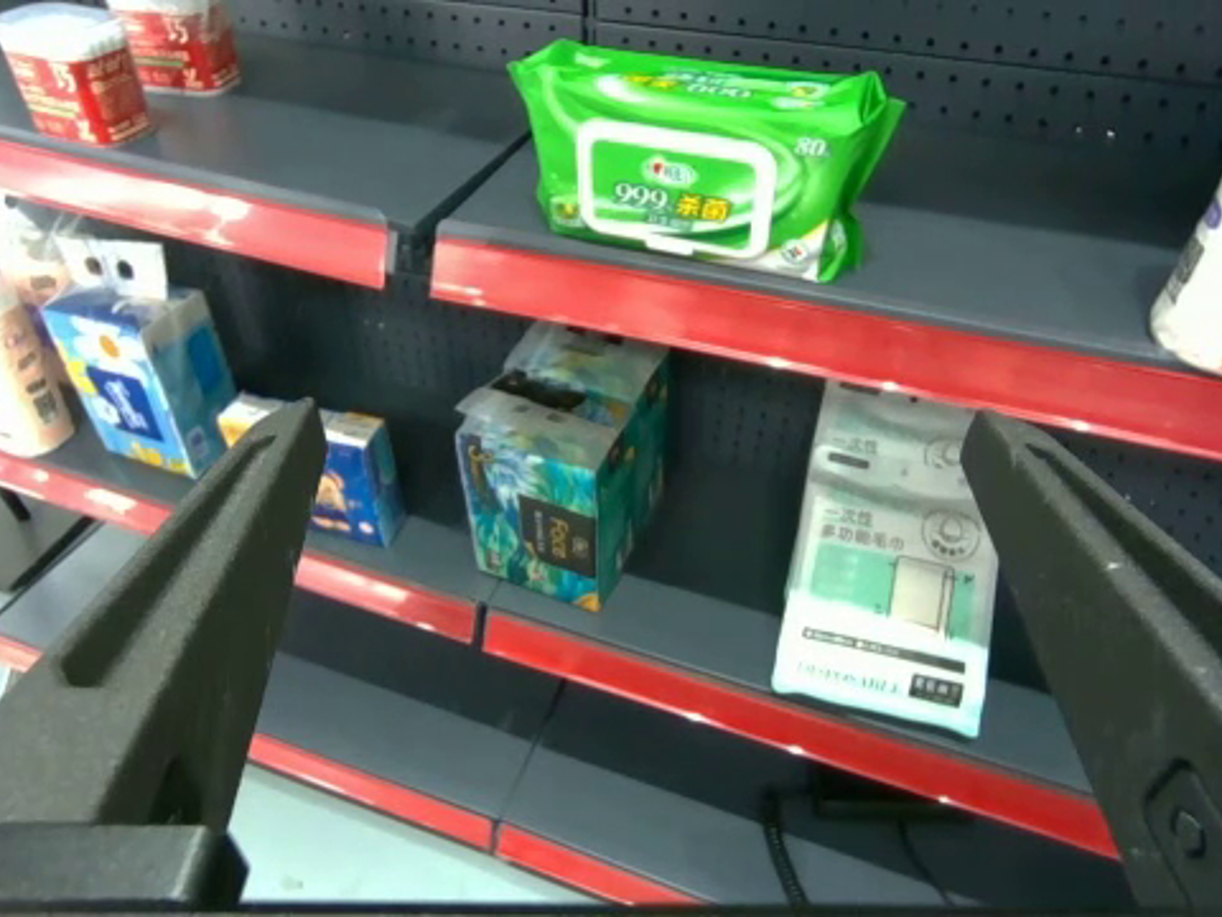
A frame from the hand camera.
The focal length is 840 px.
- How wide does the hand have to open to take the green wipes pack located at x=703, y=156?
[A] 7 cm
[B] 23 cm
[C] 11 cm
[D] 16 cm
- [C]
- The teal box located at x=138, y=345 — depth?
[A] 139 cm
[B] 78 cm
- [B]
- From this vantage point, how far off is the green wipes pack located at x=703, y=156?
[A] 45 cm
[B] 77 cm
- [A]
- how big is the green wipes pack located at x=703, y=156 lengthwise
[A] 31 cm
[B] 19 cm
- [B]
- Can I get the width of the teal box located at x=138, y=345?
[A] 49 cm
[B] 27 cm
[C] 15 cm
[D] 89 cm
- [C]
